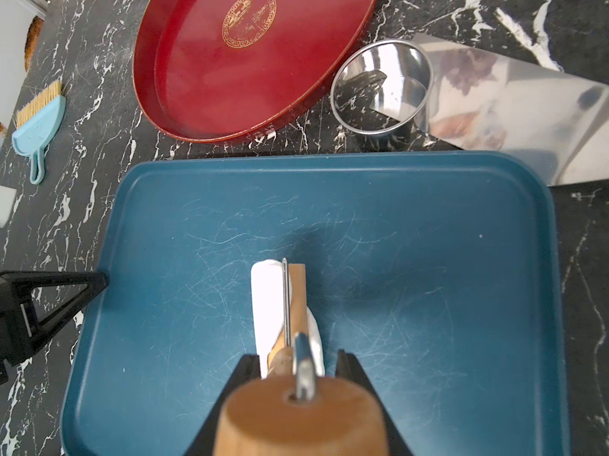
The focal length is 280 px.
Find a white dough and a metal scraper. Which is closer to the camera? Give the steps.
White dough: at (266, 300), depth ≈ 16.8 cm
Metal scraper: at (542, 116), depth ≈ 18.8 cm
Compare the depths: 16.8 < 18.8
Closer to the camera: white dough
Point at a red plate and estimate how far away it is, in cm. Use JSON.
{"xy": [213, 58], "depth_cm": 33.1}
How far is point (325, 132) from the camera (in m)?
0.251
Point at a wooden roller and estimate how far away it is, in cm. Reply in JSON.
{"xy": [297, 295], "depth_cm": 16.7}
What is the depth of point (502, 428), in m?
0.157
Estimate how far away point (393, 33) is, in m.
0.248
